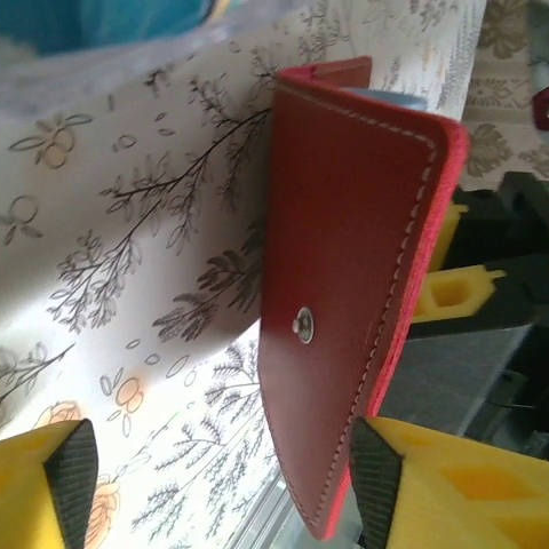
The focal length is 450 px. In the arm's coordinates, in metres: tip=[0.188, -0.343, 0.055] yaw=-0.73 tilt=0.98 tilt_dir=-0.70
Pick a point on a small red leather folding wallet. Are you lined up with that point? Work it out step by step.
Small red leather folding wallet: pixel (365, 170)
Spot straight below the gripper: (89, 373)
Offset right in the image ≈ 0.039 m
Offset up in the image ≈ 0.050 m
Image right, in the arm's axes = (cos(yaw), sin(yaw)) = (cos(-0.73), sin(-0.73)) = (0.745, -0.667)
Image up, in the arm's axes = (-sin(yaw), cos(yaw)) = (0.667, 0.745)
Move = offset right · image right + offset up · image up = 0.039 · (0.745, -0.667) + 0.050 · (0.667, 0.745) = (0.062, 0.011) m
Target = tip + move = (0.188, -0.343) + (0.062, 0.011) = (0.250, -0.332) m
Distance to move = √(0.062² + 0.011²) = 0.063 m
Lined up (within 0.02 m)? 0.063 ≥ 0.02, so no
